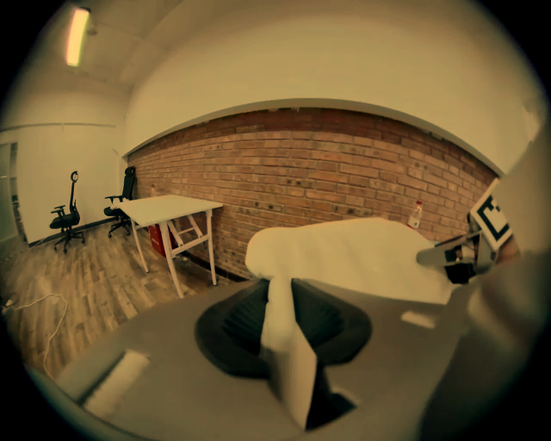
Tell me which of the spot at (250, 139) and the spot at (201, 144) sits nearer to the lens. The nearer one is the spot at (250, 139).
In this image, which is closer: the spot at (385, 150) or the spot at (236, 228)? Pretty sure it's the spot at (385, 150).
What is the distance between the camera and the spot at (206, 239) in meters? The depth is 0.907m.
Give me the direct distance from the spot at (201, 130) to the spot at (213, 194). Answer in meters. My estimate is 0.597m.
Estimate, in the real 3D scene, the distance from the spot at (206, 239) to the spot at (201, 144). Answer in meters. Just about 0.814m.
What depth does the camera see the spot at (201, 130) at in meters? I'd say 0.932m.
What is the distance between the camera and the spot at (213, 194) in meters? Approximately 1.023m.
